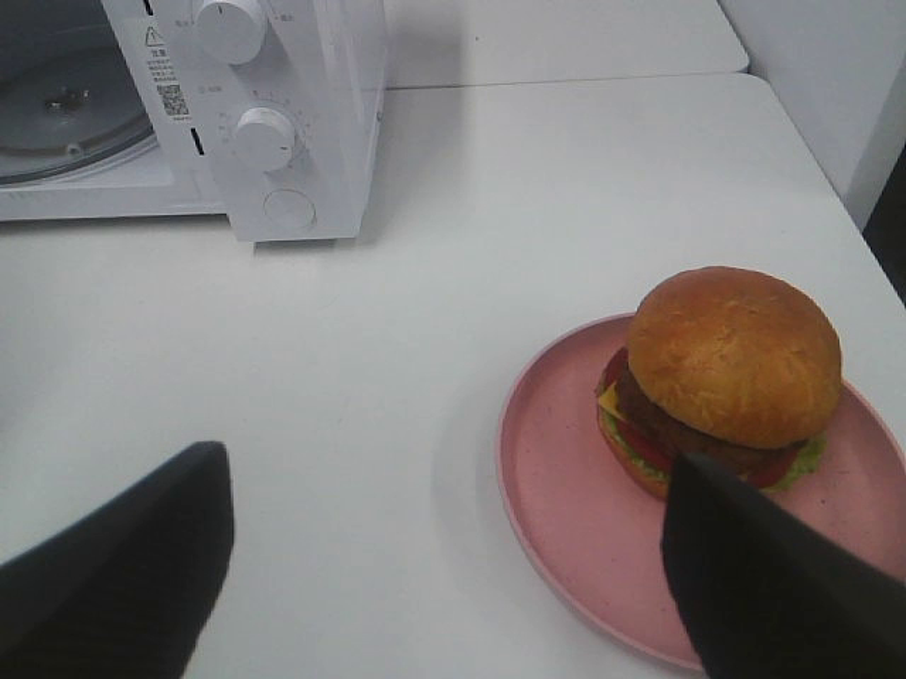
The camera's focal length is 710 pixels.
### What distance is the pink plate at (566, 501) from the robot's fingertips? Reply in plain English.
Roughly 260 mm.

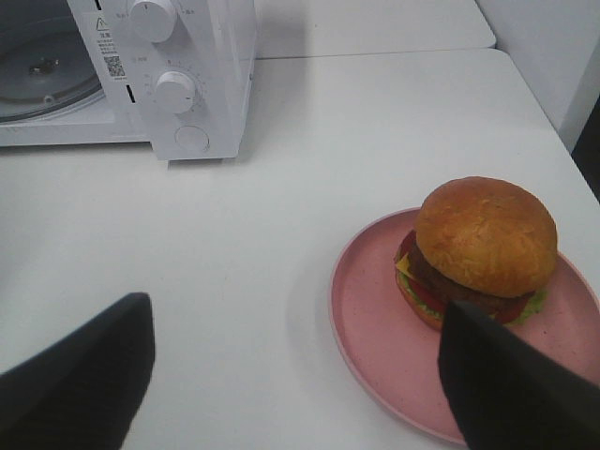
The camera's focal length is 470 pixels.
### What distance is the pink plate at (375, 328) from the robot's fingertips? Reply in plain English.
Roughly 262 mm.

